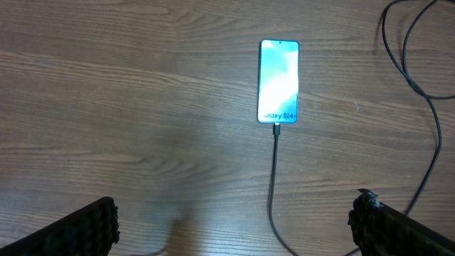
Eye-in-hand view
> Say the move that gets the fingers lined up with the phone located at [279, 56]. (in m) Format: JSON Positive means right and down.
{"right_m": 0.10, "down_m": 0.00}
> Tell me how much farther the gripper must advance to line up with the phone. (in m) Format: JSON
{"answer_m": 0.38}
